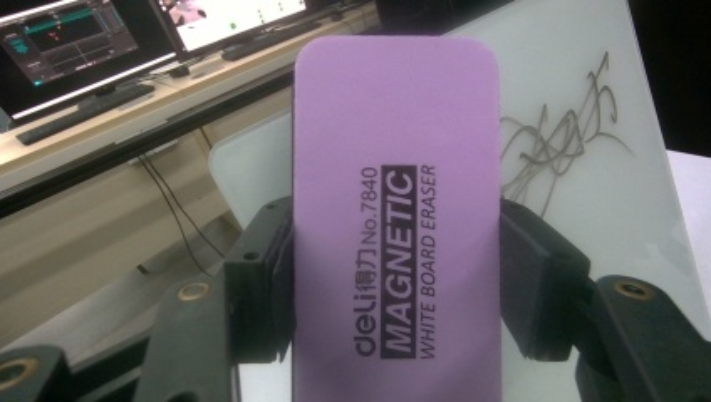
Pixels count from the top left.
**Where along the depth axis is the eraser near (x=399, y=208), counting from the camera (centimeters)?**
8.4 cm.

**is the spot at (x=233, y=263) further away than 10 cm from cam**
No.

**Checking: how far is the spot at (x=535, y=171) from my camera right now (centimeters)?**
16.1 cm.

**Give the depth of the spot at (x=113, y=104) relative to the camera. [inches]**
49.9 in.

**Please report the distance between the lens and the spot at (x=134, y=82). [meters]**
1.433 m.

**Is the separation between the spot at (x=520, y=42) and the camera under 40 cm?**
Yes.

